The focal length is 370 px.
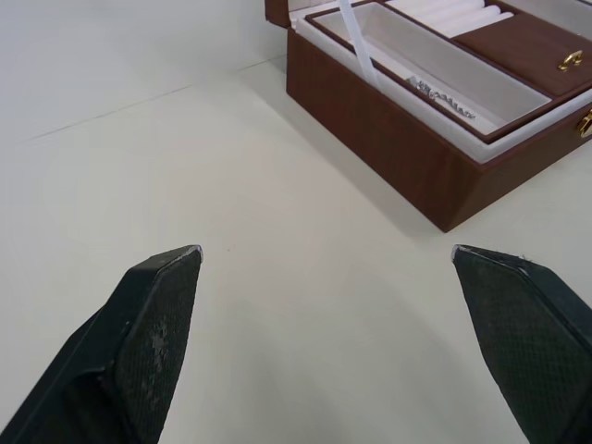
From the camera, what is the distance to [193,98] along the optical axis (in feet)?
0.938

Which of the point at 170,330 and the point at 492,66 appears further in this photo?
the point at 492,66

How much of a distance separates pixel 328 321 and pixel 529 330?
0.109 m

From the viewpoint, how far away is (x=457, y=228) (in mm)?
212

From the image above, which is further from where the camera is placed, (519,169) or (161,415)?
(519,169)

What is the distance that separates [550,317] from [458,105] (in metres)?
0.189

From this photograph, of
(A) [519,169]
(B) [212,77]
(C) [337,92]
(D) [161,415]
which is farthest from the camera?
(B) [212,77]

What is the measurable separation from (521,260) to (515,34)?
0.744 ft

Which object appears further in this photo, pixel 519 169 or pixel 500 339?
pixel 519 169

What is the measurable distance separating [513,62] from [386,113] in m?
0.084

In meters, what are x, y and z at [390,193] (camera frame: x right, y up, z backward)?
(0.059, 0.017, -0.228)

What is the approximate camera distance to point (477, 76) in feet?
0.720

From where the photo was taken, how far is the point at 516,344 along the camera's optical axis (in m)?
0.073

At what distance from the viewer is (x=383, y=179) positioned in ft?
0.774

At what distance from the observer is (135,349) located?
0.060 meters

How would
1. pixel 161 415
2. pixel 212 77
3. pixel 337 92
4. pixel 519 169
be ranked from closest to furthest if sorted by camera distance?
pixel 161 415, pixel 519 169, pixel 337 92, pixel 212 77

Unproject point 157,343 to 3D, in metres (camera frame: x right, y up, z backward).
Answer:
(-0.027, -0.024, -0.069)

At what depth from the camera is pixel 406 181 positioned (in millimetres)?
218

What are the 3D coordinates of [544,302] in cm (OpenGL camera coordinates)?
(4.5, -1.5, -6.5)

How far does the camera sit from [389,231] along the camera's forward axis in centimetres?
21.0

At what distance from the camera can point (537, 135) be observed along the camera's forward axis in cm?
18.8

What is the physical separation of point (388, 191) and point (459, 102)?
0.229 feet

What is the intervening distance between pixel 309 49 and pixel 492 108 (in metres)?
0.122
